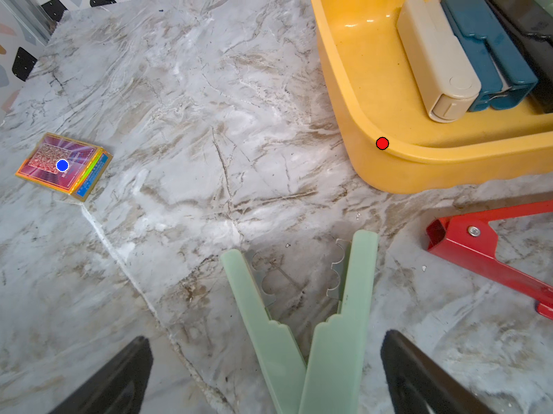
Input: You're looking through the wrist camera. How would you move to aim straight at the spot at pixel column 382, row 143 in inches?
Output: Right by 2.8 inches; up by 2.4 inches.
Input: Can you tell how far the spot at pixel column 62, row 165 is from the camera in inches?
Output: 9.9 inches.
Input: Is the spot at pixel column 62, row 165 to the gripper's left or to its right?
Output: Left.
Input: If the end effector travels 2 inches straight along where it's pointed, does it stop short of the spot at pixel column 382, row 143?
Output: Yes.
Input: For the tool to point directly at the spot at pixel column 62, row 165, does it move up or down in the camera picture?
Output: Up.
